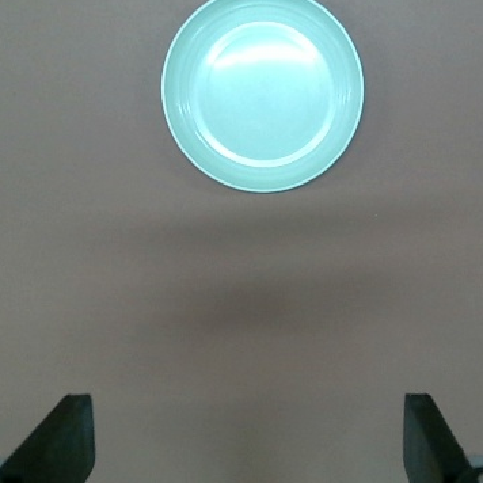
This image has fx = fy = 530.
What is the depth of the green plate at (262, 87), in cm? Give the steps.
Actual size ≈ 19.9 cm
Edges: (190, 16), (336, 162)
Size in pixels = √((336 - 190)² + (162 - 16)²) = 206 px
Depth = focal length × actual size / size in pixels = 530 × 19.9 / 206 = 51.2 cm
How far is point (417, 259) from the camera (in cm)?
57.3
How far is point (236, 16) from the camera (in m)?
0.512
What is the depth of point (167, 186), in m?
0.554
